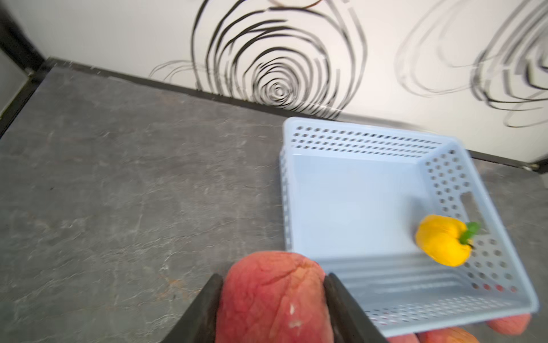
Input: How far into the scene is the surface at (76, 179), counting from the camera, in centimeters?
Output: 26.4 centimeters
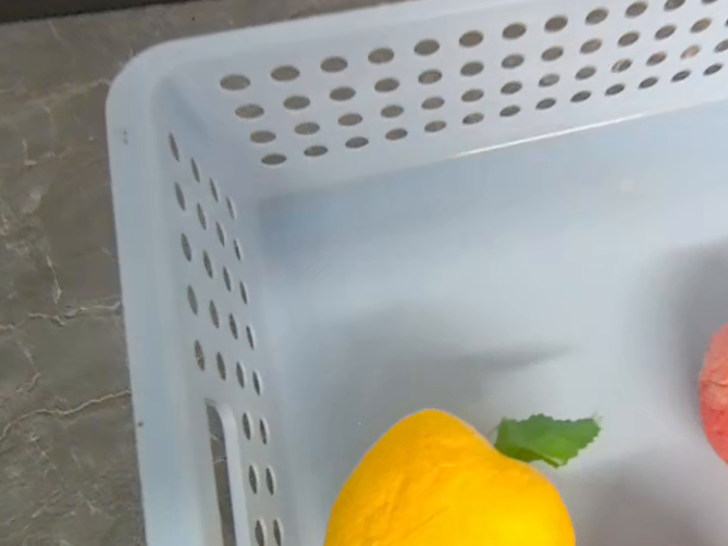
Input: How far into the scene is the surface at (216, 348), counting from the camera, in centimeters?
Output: 23.4 centimeters
